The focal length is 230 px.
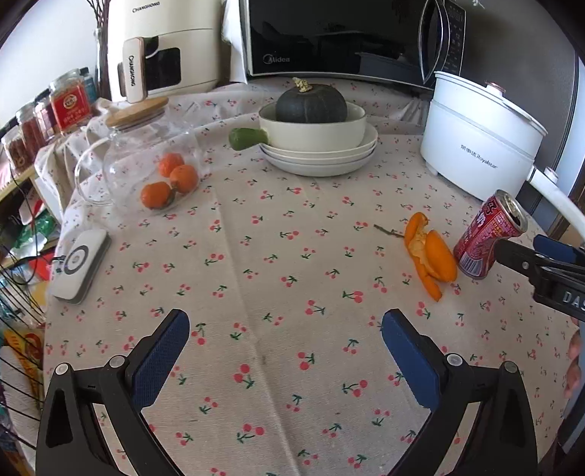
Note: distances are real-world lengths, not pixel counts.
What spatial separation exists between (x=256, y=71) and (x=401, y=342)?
35.0 centimetres

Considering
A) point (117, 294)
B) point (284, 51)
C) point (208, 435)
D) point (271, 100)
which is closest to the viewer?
point (208, 435)

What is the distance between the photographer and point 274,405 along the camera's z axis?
0.12 m

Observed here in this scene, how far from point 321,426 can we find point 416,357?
0.09 meters

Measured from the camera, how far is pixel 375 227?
0.758 ft

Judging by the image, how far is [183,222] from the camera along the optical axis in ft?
0.75

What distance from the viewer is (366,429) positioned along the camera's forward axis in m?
0.10

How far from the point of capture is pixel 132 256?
194mm

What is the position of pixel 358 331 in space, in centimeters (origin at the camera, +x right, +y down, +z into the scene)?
(4.9, 6.8, 15.6)

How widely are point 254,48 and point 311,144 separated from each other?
0.567 feet

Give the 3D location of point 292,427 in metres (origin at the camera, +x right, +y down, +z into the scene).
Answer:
(0.001, 0.117, 0.108)

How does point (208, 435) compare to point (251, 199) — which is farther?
point (251, 199)

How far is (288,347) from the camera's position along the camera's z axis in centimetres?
14.7

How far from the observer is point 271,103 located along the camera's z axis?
30.5 centimetres

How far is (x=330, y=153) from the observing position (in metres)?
0.25

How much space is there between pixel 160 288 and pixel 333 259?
0.507ft

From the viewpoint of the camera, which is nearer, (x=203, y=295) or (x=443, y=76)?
(x=203, y=295)

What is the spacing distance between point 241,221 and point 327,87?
0.21 m

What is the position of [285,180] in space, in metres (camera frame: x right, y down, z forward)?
(-0.009, -0.072, 0.284)

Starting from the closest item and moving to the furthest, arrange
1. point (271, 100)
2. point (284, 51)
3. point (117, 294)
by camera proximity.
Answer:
point (117, 294), point (284, 51), point (271, 100)

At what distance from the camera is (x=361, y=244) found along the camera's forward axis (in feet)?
0.71

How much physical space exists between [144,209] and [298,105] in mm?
230

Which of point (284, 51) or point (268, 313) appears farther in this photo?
point (284, 51)
